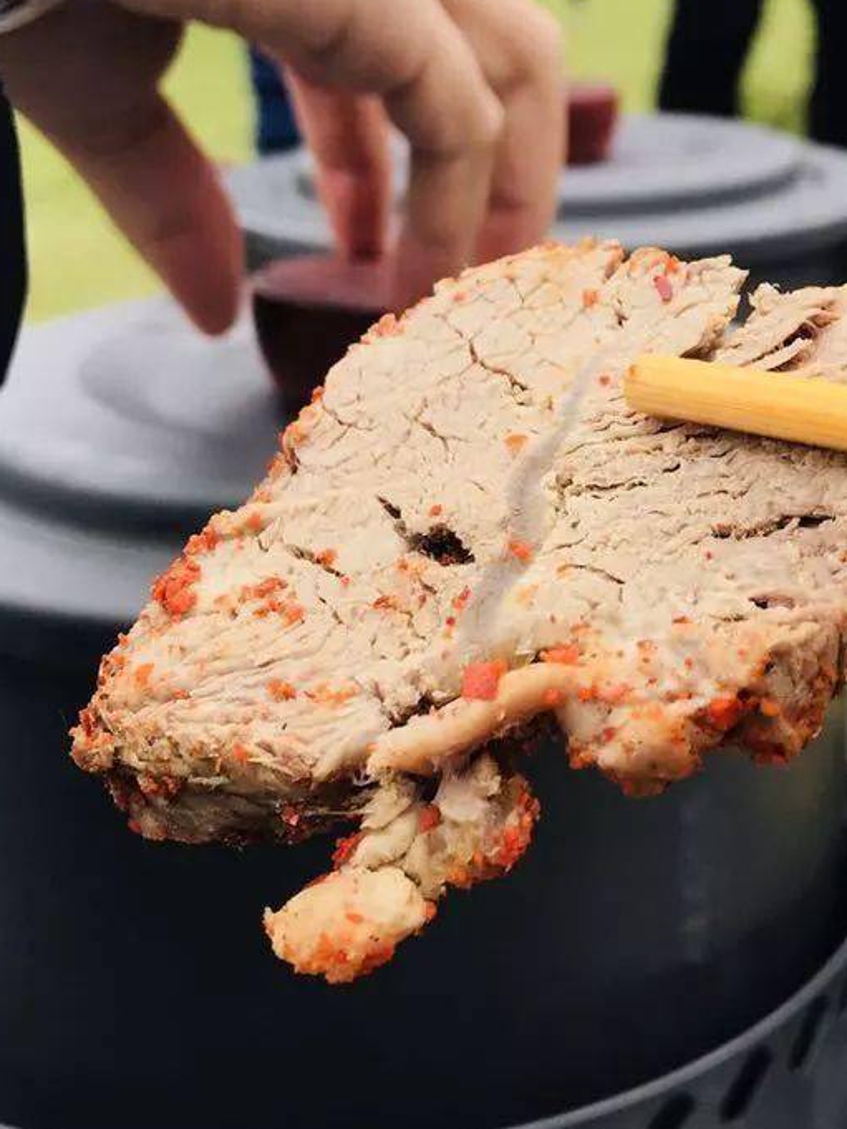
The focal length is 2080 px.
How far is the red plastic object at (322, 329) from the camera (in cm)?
33.7
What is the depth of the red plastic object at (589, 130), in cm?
49.6
